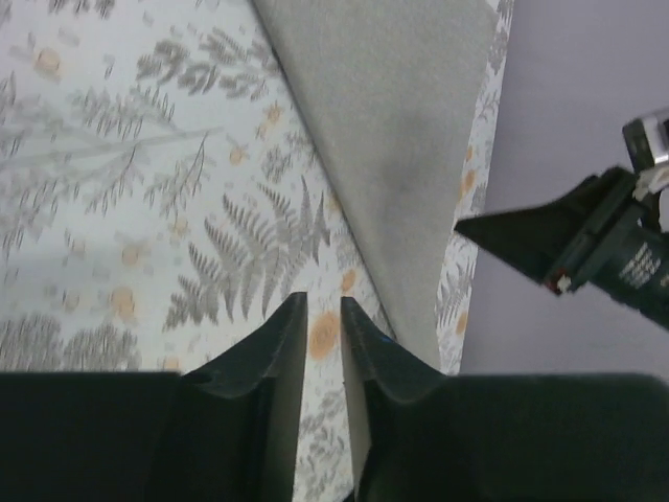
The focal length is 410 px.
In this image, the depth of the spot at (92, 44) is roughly 7.3 inches.
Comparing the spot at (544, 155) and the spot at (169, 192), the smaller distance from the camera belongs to the spot at (169, 192).
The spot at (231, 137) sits 10.0 inches from the camera.
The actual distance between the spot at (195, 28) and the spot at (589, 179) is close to 12.3 inches.
